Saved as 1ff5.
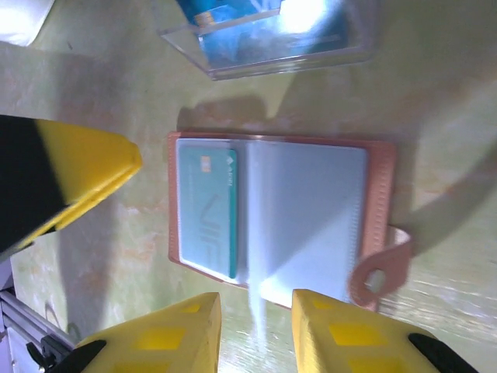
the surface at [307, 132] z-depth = 6.6 inches
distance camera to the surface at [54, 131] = 4.6 inches
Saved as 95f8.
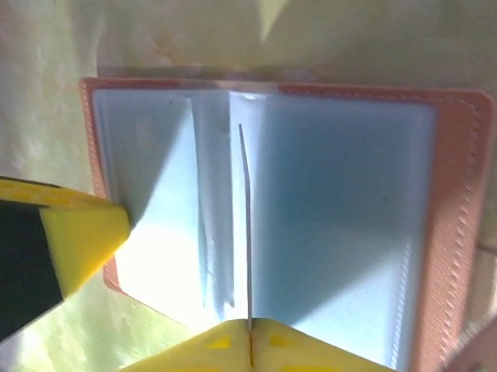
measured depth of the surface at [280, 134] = 4.9 inches
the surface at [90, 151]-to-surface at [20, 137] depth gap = 1.8 inches
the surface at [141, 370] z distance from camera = 2.7 inches
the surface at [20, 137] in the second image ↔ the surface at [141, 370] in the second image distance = 8.4 inches
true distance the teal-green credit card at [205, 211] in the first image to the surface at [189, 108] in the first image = 3.0 inches
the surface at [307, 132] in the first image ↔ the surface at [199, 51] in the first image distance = 3.2 inches
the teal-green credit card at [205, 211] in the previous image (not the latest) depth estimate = 8.2 inches
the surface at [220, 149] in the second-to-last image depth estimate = 7.6 inches
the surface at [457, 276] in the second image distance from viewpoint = 4.3 inches
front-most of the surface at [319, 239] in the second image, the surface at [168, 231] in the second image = The surface at [319, 239] in the second image
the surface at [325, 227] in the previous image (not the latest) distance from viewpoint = 6.2 inches
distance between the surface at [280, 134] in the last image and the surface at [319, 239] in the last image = 1.3 inches
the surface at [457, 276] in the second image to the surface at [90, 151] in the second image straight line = 6.2 inches
